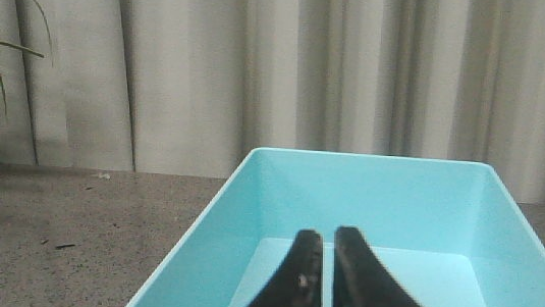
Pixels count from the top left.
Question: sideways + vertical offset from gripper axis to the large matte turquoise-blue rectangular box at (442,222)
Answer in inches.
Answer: right: 4.9 in, then down: 7.3 in

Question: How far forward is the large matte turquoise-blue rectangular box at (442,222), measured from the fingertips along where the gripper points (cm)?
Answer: 36.0 cm

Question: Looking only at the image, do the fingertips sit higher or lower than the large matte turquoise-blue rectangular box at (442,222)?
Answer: lower

